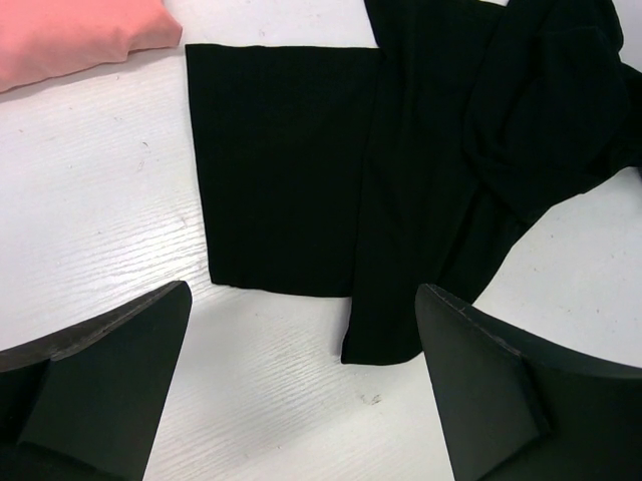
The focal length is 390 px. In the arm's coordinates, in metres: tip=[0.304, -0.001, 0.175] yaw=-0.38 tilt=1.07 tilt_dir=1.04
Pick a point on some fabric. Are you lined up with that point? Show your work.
Fabric: at (61, 37)
Spot straight below the gripper: (257, 301)
Error right in the image ≈ -0.134 m
Error up in the image ≈ 0.165 m
Image right, in the arm's axes = (cos(yaw), sin(yaw)) = (cos(-0.38), sin(-0.38)) = (0.929, -0.371)
Image up, in the arm's axes = (-sin(yaw), cos(yaw)) = (0.371, 0.929)
Move = error right * image right + error up * image up = -0.134 * (0.929, -0.371) + 0.165 * (0.371, 0.929) = (-0.063, 0.203) m
Target = tip + move = (0.304, -0.001) + (-0.063, 0.203) = (0.241, 0.202) m
Distance to move = sqrt((-0.063)^2 + 0.203^2) = 0.213 m
Lined up (within 0.02 m)? 0.213 >= 0.02, so no
